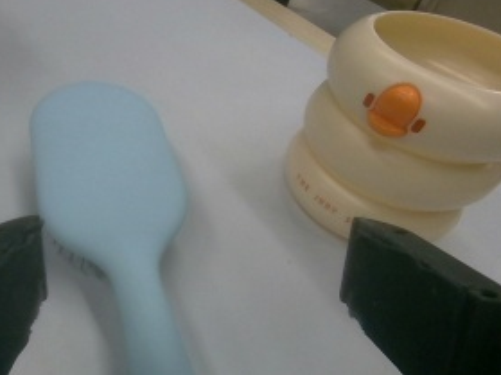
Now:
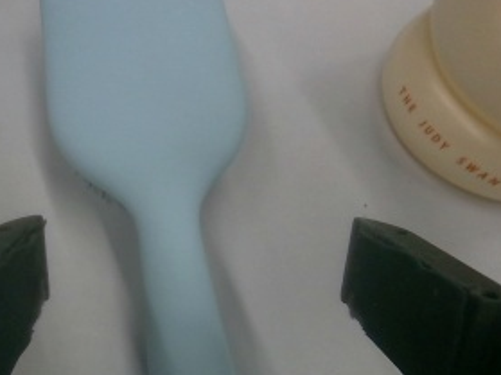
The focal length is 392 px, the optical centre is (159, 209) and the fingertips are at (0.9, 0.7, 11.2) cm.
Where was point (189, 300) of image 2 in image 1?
[158, 336]
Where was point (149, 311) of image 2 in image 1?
[127, 346]
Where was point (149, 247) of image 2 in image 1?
[123, 294]
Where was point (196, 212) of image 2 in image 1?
[156, 268]
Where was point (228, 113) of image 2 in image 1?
[173, 195]
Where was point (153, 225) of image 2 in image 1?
[124, 277]
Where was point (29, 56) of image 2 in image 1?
[17, 173]
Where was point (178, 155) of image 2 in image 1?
[138, 225]
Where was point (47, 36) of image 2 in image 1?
[36, 147]
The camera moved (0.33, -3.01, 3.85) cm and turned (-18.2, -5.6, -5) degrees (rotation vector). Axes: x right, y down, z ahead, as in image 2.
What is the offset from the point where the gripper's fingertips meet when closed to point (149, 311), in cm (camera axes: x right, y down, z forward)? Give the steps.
In image 1: (127, 346)
Lens distortion: small
Corrected for the turn = (127, 346) rotated by (18.2, 5.6, 5) degrees = (161, 215)
Parallax in y = 215 - 311 = -96 px
Pixels from centre = 215 - 209 = 6 px
Depth = (focal length · move down - pixels from centre · move ahead) / parallax = (392 · (-3.01) - 6 · 3.85) / (-96) = (-1179.92 - 23.1) / (-96) = -1203.02 / (-96) = 12.5 cm
Right of the camera = (x - centre x) · depth / focal length = (149 - 159) · 12.5 / 392 = -0.3 cm
Down from the camera = (y - centre y) · depth / focal length = (311 - 209) · 12.5 / 392 = 3.3 cm
Offset = (right, down, depth) - fingertips = (-0.3, 3.3, 12.5) - (0.9, 0.7, 11.2) = (-1.2, 2.6, 1.3) cm
If I closed now, would that point be between the fingertips? no
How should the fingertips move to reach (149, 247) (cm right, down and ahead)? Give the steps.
In image 1: (123, 294)
Lens distortion: small
Corrected for the turn = (123, 294) rotated by (18.2, 5.6, 5) degrees = (160, 166)
Parallax in y = 166 - 247 = -81 px
Pixels from centre = 166 - 209 = -43 px
Depth = (focal length · move down - pixels from centre · move ahead) / parallax = (392 · (-3.01) - (-43) · 3.85) / (-81) = (-1179.92 - (-165.55)) / (-81) = -1014.37 / (-81) = 12.5 cm
Right of the camera = (x - centre x) · depth / focal length = (149 - 159) · 12.5 / 392 = -0.3 cm
Down from the camera = (y - centre y) · depth / focal length = (247 - 209) · 12.5 / 392 = 1.2 cm
Offset = (right, down, depth) - fingertips = (-0.3, 1.2, 12.5) - (0.9, 0.7, 11.2) = (-1.2, 0.5, 1.3) cm
If I closed now, would that point be between the fingertips? maybe
